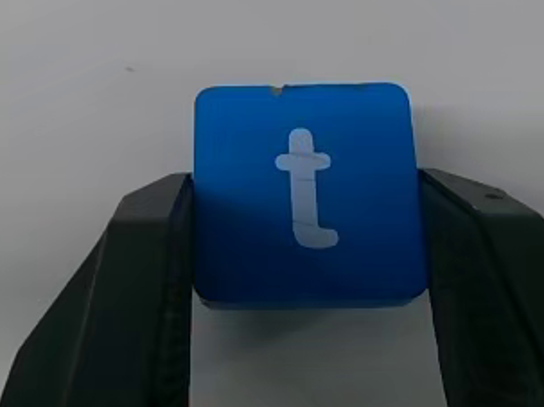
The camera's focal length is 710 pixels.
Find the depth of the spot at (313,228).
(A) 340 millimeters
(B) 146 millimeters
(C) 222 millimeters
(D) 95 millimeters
(D) 95 millimeters
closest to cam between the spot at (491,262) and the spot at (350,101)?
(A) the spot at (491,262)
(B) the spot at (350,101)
(A) the spot at (491,262)
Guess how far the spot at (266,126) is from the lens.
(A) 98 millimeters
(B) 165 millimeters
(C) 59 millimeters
(A) 98 millimeters
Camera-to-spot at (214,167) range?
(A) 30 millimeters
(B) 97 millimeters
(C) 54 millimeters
(B) 97 millimeters
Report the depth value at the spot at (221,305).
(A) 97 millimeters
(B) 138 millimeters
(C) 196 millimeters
(A) 97 millimeters
